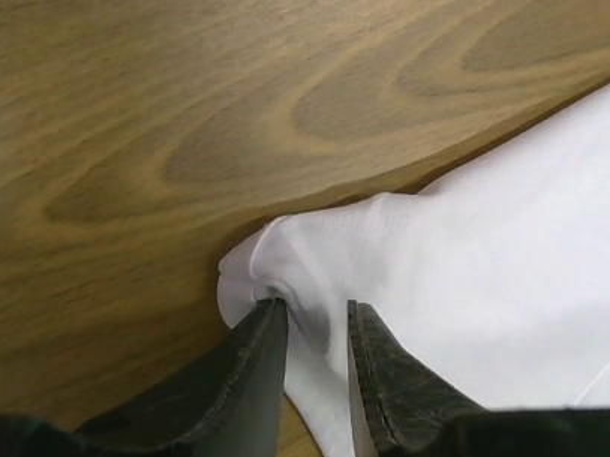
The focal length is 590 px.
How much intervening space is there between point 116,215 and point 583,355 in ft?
0.560

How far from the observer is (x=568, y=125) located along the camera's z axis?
19.2 cm

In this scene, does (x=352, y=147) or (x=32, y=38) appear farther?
(x=352, y=147)

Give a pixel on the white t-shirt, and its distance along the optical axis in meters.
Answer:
(574,270), 0.202 meters

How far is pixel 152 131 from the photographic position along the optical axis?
140mm

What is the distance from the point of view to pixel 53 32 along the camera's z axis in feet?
0.421

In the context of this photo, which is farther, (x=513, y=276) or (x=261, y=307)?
(x=513, y=276)

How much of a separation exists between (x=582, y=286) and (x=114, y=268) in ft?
0.519

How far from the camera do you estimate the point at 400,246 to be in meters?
0.169

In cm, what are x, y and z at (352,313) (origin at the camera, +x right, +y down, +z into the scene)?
(1.2, 2.1, 14.3)

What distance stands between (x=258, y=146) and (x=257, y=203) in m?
0.015

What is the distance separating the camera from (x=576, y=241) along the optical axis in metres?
0.201

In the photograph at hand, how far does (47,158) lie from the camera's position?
0.435 feet

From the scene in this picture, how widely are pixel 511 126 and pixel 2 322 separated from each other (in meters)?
0.153

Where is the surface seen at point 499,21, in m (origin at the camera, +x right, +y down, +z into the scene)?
(0.059, -0.062, 0.174)

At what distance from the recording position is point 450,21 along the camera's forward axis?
167 millimetres

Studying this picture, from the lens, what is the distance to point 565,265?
200 mm

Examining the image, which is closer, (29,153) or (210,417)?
(210,417)
